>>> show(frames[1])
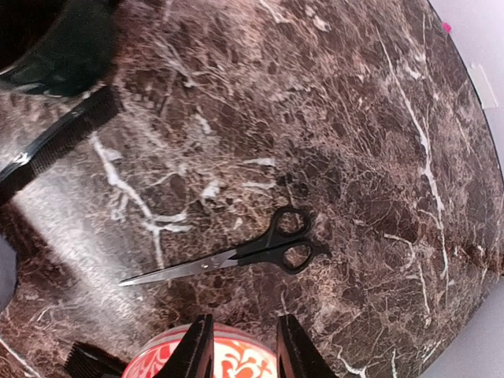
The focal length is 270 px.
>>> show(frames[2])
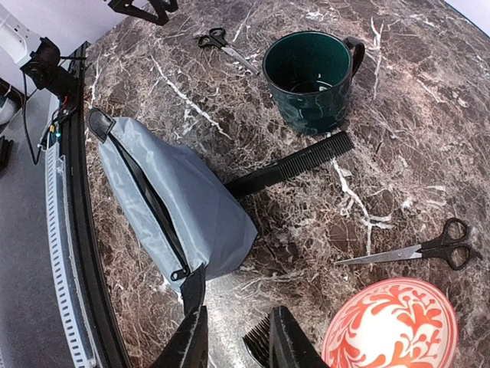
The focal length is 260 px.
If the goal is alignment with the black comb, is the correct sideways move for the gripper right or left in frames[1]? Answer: left
